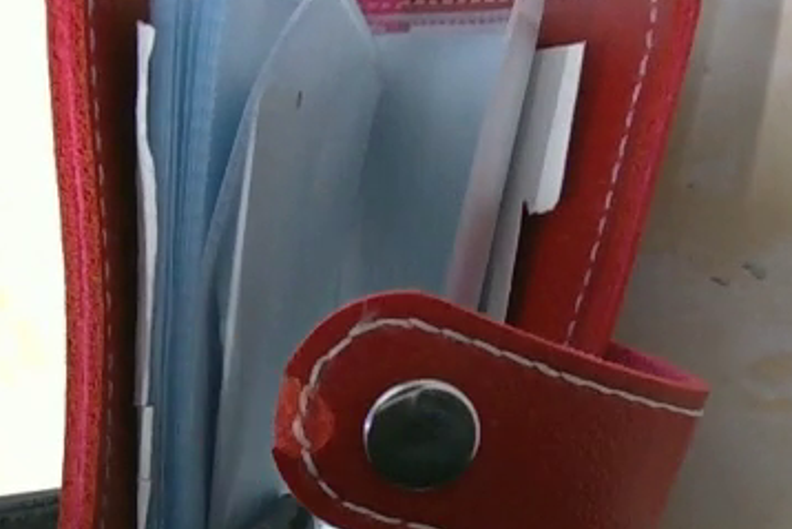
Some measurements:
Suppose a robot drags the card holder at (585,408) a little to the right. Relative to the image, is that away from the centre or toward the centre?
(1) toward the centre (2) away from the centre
2
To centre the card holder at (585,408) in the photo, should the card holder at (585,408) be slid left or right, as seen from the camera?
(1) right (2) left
2
